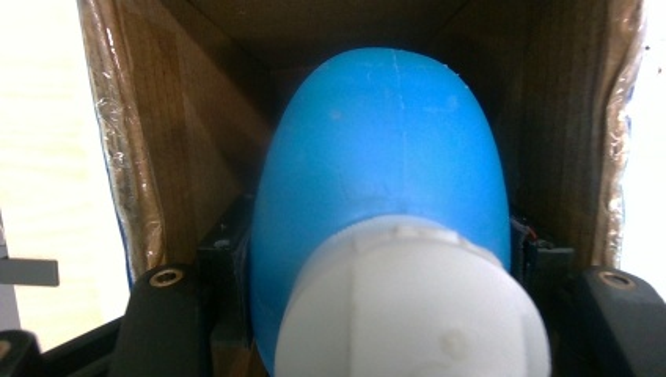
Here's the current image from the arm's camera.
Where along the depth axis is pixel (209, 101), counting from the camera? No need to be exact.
Around 9 cm.
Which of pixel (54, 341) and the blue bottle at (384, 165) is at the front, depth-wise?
The blue bottle at (384, 165) is nearer.
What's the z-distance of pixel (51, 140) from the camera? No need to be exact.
Maybe 25 cm.
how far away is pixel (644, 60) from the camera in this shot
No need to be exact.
It's about 22 cm away.
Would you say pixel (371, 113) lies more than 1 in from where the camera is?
Yes.
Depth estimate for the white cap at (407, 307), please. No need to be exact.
The depth is 5 cm.
